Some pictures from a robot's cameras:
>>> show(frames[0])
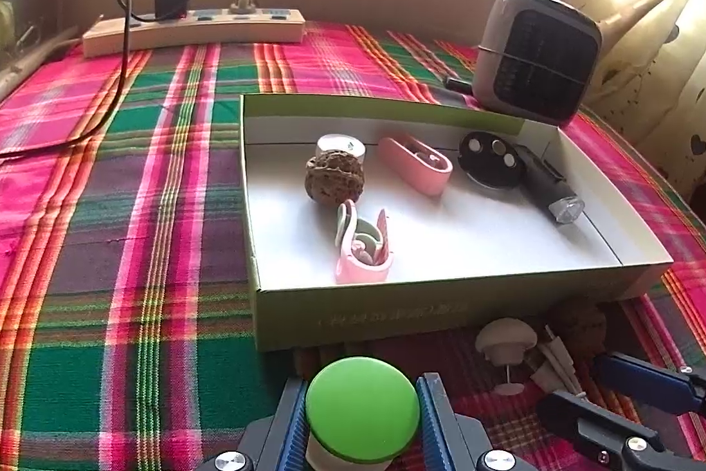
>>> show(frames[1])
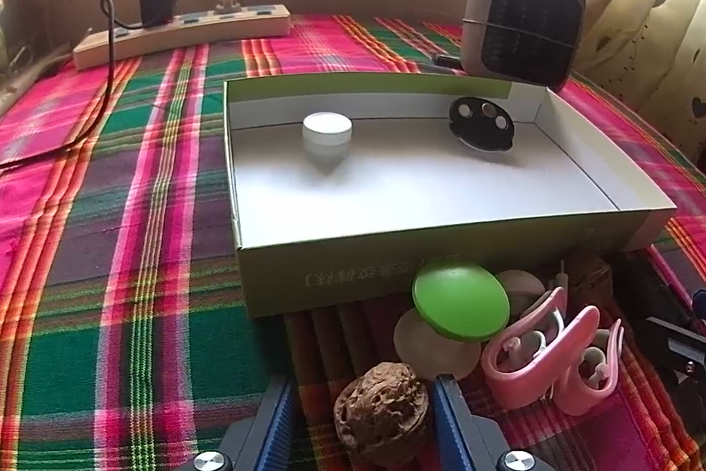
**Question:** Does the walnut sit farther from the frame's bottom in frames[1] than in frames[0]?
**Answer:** no

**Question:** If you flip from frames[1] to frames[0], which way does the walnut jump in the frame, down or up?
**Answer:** up

